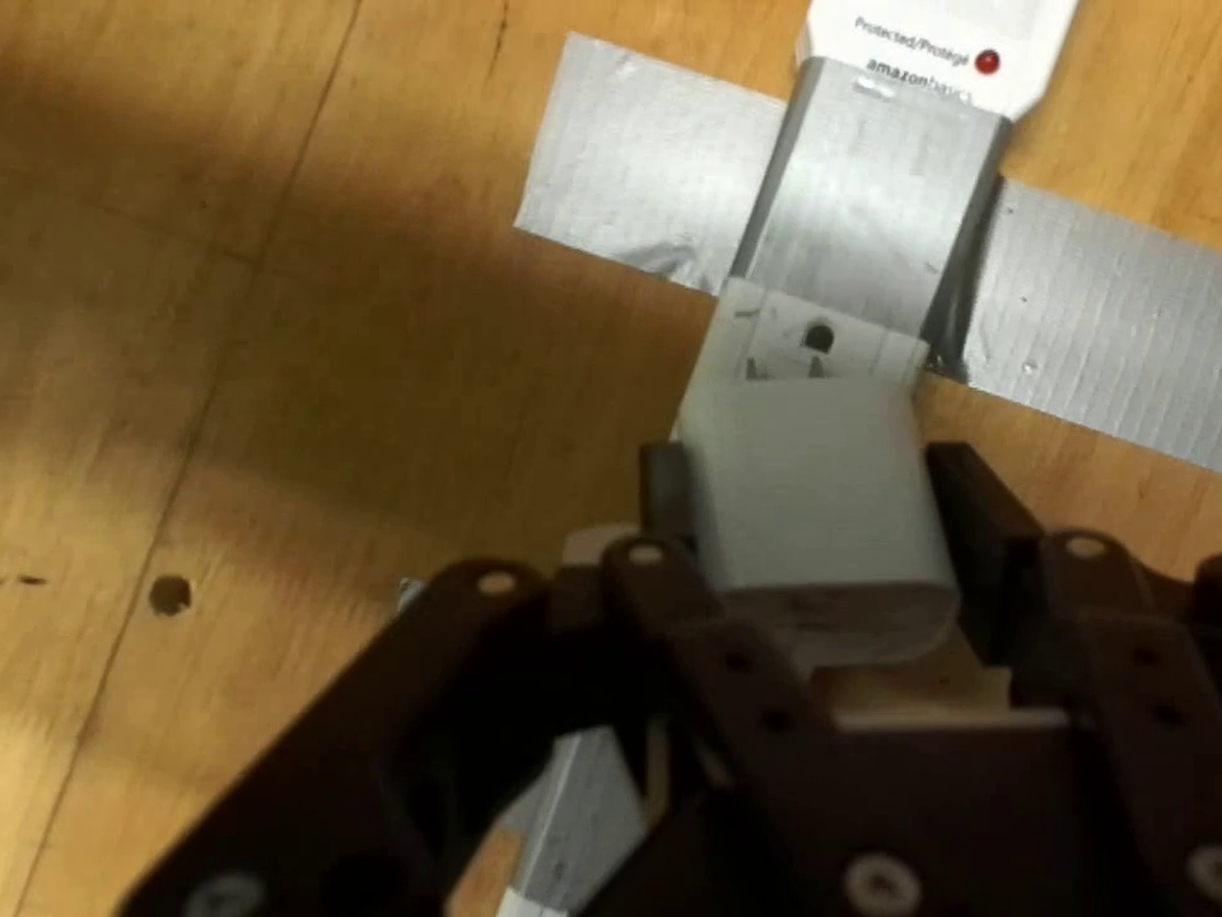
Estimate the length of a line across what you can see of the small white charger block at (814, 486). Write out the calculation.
Physical span ≈ 5.1 cm
Opposite edges: (797, 379), (842, 664)
Span in pixels = sqrt((842 - 797)^2 + (664 - 379)^2) = 289 px
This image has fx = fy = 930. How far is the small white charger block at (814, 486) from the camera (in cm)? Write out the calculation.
Depth = focal length * physical span / span in pixels = 930 * 5.1 / 289 = 16.4 cm
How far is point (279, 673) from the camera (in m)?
0.220
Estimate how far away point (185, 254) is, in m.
0.222
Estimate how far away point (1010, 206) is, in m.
0.215
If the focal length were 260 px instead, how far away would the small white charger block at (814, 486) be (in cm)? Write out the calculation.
Depth = focal length * physical span / span in pixels = 260 * 5.1 / 289 = 4.6 cm
